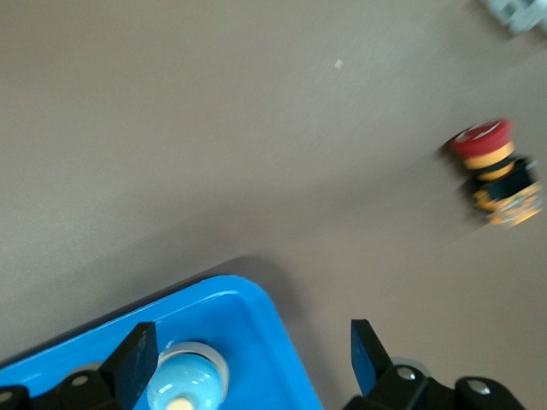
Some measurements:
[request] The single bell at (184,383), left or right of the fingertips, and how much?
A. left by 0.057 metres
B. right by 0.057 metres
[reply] A
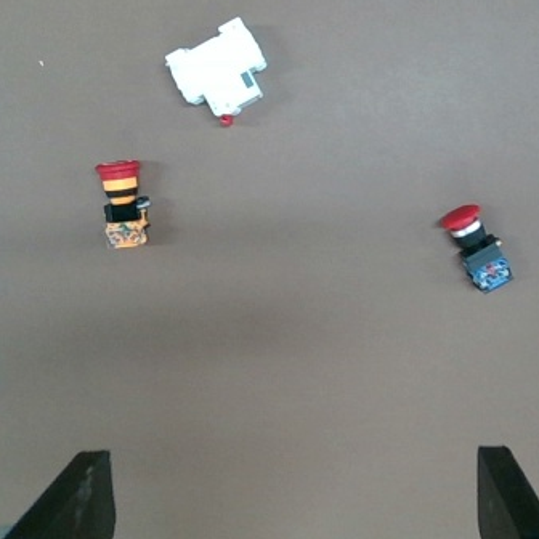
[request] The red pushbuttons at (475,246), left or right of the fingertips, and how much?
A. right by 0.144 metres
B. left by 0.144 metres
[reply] A
